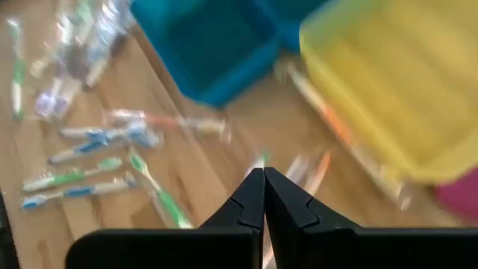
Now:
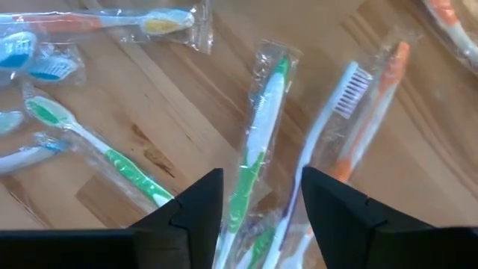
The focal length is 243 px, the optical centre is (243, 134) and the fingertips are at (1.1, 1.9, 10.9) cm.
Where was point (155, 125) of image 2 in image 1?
[190, 179]
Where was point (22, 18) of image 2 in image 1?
[143, 115]
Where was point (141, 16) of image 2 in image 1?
[199, 123]
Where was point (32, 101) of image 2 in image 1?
[131, 155]
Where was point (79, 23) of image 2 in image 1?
[168, 122]
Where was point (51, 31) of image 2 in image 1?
[154, 123]
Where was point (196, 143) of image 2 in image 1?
[209, 192]
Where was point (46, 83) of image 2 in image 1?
[141, 148]
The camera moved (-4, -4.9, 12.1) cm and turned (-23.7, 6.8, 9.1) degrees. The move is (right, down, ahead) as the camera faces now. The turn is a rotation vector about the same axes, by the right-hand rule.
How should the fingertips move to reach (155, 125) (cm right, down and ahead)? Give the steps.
Same point in image 1: (190, 179)
Lens distortion: small
Without the rotation = (190, 179) rotated by (23.7, -6.8, -9.1) degrees = (158, 88)
Disparity in y = 88 − 125 = -37 px
Pixels from centre = 88 − 134 = -46 px
Depth = (focal length × move down − pixels from centre × move ahead) ÷ disparity = (243 × (-4.9) − (-46) × 12.1) ÷ (-37) = (-1190.7 − (-556.6)) ÷ (-37) = -634.1 ÷ (-37) = 17.1 cm
Right of the camera = (x − centre x) × depth ÷ focal length = (155 − 243) × 17.1 ÷ 243 = -6.2 cm
Down from the camera = (y − centre y) × depth ÷ focal length = (125 − 134) × 17.1 ÷ 243 = -0.6 cm
Offset = (right, down, depth) − fingertips = (-6.2, -0.6, 17.1) − (1.1, 1.9, 10.9) = (-7.3, -2.5, 6.2) cm
Between the fingers? no
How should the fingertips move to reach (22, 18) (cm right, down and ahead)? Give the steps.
Same point in image 1: (143, 115)
Lens distortion: small
Without the rotation = (143, 115) rotated by (23.7, -6.8, -9.1) degrees = (81, 22)
Disparity in x = 81 − 22 = 59 px
Pixels from centre = 81 − 243 = -162 px
Depth = (focal length × move right − pixels from centre × move ahead) ÷ disparity = (243 × (-4) − (-162) × 12.1) ÷ 59 = (-972 − (-1960.2)) ÷ 59 = 988.2 ÷ 59 = 16.7 cm
Right of the camera ≈ -15.4 cm
Down from the camera ≈ -8.1 cm
Offset = (right, down, depth) − fingertips = (-15.4, -8.1, 16.7) − (1.1, 1.9, 10.9) = (-16.5, -10.0, 5.8) cm
Between the fingers? no
